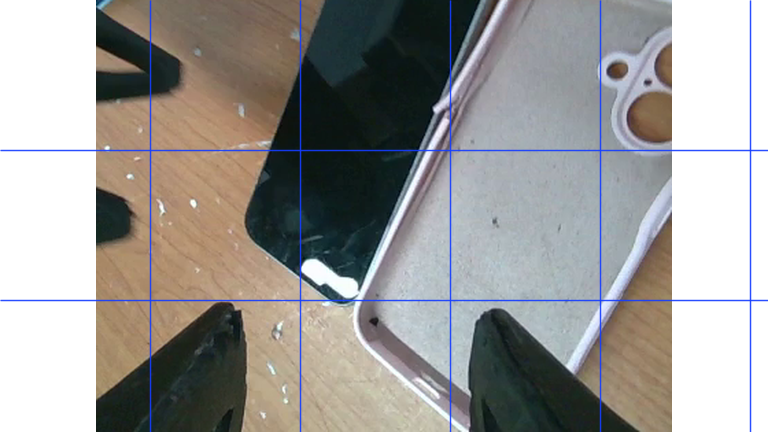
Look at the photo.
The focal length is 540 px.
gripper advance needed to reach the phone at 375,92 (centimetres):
12.7
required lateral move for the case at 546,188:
right
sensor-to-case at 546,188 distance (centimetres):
17.6
